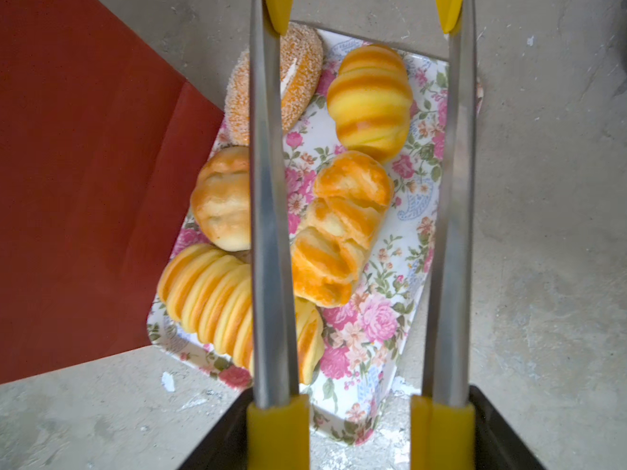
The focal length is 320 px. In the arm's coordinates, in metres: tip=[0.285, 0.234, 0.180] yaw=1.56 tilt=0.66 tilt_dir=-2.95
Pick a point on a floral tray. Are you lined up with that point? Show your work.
Floral tray: at (365, 332)
Spot straight below the gripper: (391, 329)
Error right in the image ≈ -0.021 m
Error up in the image ≈ -0.003 m
Image right, in the arm's axes = (cos(yaw), sin(yaw)) = (cos(1.56), sin(1.56)) = (0.011, 1.000)
Image up, in the arm's axes = (-sin(yaw), cos(yaw)) = (-1.000, 0.011)
Move = error right × image right + error up × image up = -0.021 × (0.011, 1.000) + (-0.003) × (-1.000, 0.011) = (0.003, -0.021) m
Target = tip + move = (0.285, 0.234) + (0.003, -0.021) = (0.288, 0.213) m
Distance to move = √(0.003² + (-0.021)²) = 0.021 m
Lined up (within 0.02 m)? 0.021 ≥ 0.02, so no
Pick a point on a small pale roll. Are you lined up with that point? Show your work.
Small pale roll: at (301, 44)
Spot straight below the gripper: (391, 329)
Error right in the image ≈ -0.069 m
Error up in the image ≈ 0.215 m
Image right, in the arm's axes = (cos(yaw), sin(yaw)) = (cos(1.56), sin(1.56)) = (0.011, 1.000)
Image up, in the arm's axes = (-sin(yaw), cos(yaw)) = (-1.000, 0.011)
Move = error right × image right + error up × image up = -0.069 × (0.011, 1.000) + 0.215 × (-1.000, 0.011) = (-0.216, -0.067) m
Target = tip + move = (0.285, 0.234) + (-0.216, -0.067) = (0.069, 0.167) m
Distance to move = √((-0.216)² + (-0.067)²) = 0.226 m
Lined up (within 0.02 m)? 0.226 ≥ 0.02, so no
